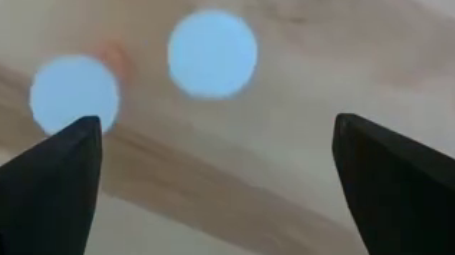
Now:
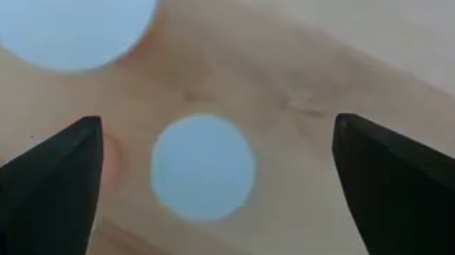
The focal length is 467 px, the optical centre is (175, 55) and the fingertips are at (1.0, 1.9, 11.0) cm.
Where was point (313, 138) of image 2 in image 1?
[298, 42]
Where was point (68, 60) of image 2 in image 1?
out of view
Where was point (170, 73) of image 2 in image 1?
out of view
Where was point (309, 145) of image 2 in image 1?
[295, 48]
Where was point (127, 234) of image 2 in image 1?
[134, 132]
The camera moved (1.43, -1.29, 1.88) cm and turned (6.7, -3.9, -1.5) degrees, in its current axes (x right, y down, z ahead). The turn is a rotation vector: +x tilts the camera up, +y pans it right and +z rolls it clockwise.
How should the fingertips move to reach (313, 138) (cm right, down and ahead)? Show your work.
Same point in image 1: (298, 42)
Lens distortion: small
With the camera's turn undone = (298, 42) rotated by (-6.7, 3.9, 1.5) degrees = (333, 101)
Shift in y = 101 - 138 = -37 px
Pixels from centre = 101 - 55 = 46 px
Depth = (focal length * move down - pixels from centre * move ahead) / shift = (467 * (-1.29) - 46 * 1.88) / (-37) = (-602.43 - 86.48) / (-37) = -688.91 / (-37) = 18.6 cm
Right of the camera = (x - centre x) * depth / focal length = (313 - 175) * 18.6 / 467 = 5.5 cm
Down from the camera = (y - centre y) * depth / focal length = (138 - 55) * 18.6 / 467 = 3.3 cm
From the fingertips = (right, down, depth) - fingertips = (5.5, 3.3, 18.6) - (1.0, 1.9, 11.0) = (4.5, 1.4, 7.6) cm
Between the fingers? no
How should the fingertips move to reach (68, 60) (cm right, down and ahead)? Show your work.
Same point in image 1: out of view, so can't triangulate
Estimated depth: about 11.3 cm
Right of the camera = (x - centre x) * depth / focal length = (68 - 175) * 11.3 / 467 = -2.6 cm
Down from the camera = (y - centre y) * depth / focal length = (60 - 55) * 11.3 / 467 = 0.1 cm
From the fingertips = (right, down, depth) - fingertips = (-2.6, 0.1, 11.3) - (1.0, 1.9, 11.0) = (-3.6, -1.8, 0.3) cm
Between the fingers? maybe
